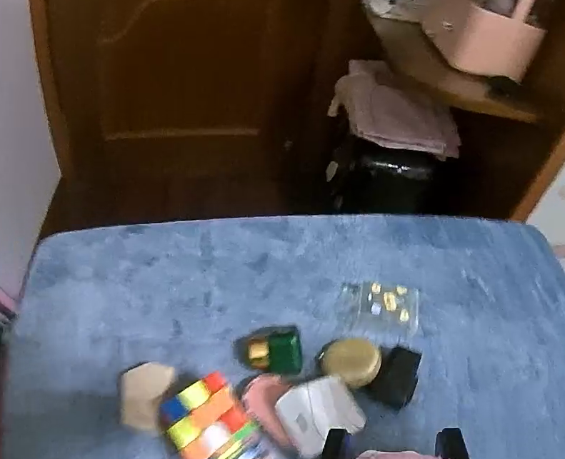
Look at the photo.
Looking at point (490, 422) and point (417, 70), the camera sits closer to point (490, 422).
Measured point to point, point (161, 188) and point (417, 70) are 1.00 m apart.
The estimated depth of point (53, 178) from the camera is 1.37 m.
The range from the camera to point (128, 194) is 1.48 m.
